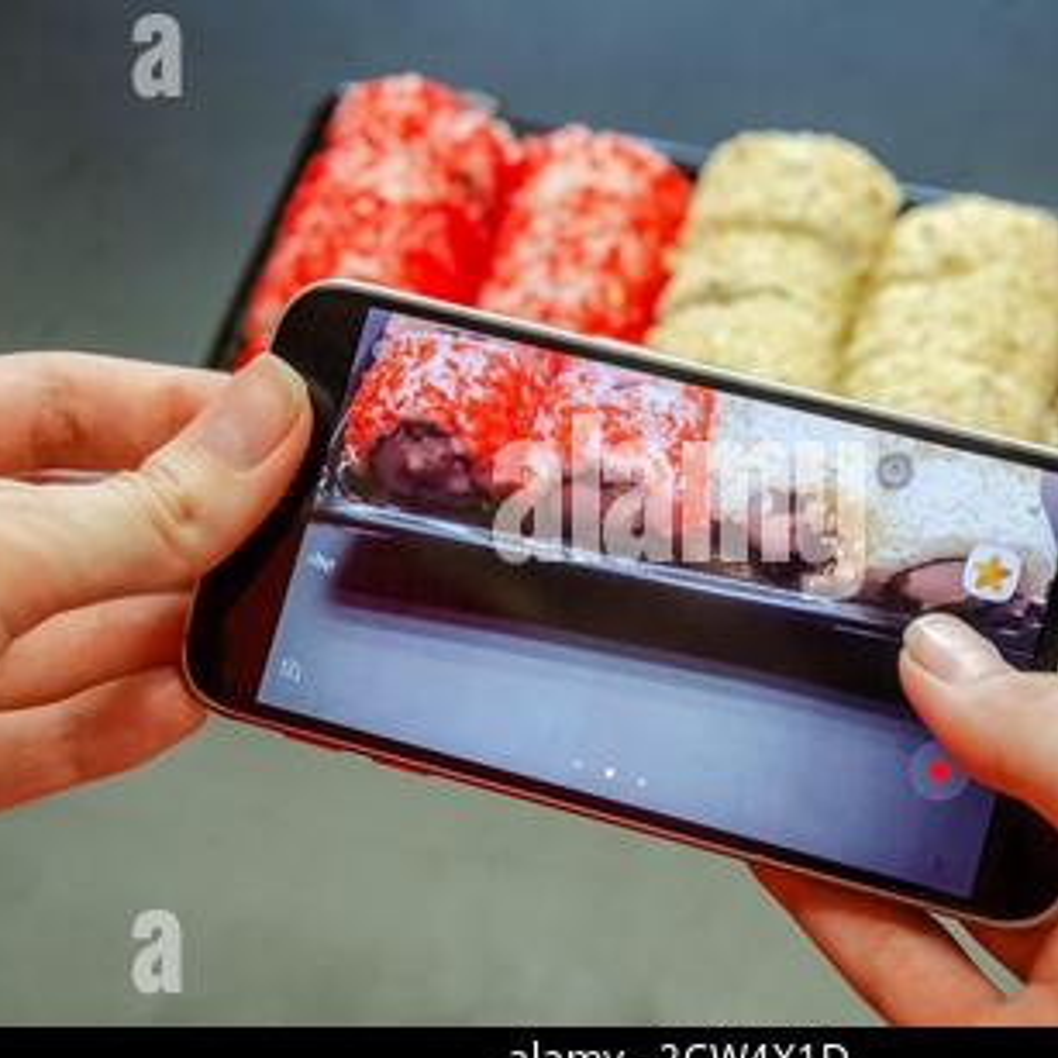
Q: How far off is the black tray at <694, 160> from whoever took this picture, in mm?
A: The black tray at <694, 160> sits about 564 millimetres away.
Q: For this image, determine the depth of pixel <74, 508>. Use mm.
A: Roughly 326 millimetres.
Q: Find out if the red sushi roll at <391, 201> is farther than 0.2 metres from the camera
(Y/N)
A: Y
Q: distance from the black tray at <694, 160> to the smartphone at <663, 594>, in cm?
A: Roughly 23.2 centimetres in a straight line.
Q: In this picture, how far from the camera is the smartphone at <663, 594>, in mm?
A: It's roughly 355 millimetres from the lens.
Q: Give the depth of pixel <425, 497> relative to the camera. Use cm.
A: That's 35.9 centimetres.
